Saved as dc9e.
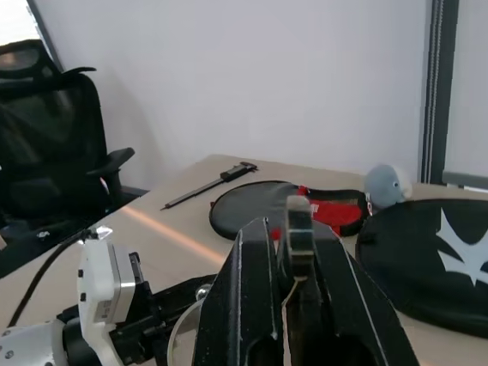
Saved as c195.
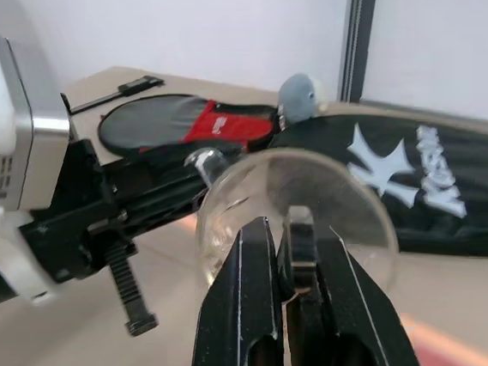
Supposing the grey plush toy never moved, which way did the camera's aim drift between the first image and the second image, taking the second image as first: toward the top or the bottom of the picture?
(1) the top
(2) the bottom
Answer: 1
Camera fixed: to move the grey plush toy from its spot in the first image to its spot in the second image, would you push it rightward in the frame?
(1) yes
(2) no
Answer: 2
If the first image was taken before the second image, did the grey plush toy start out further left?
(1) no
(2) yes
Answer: 1
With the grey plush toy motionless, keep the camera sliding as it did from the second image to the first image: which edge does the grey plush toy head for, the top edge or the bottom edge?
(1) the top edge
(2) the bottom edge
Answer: 2
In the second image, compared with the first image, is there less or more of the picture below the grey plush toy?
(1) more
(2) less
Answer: 1
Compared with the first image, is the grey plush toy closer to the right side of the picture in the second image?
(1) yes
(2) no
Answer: 2
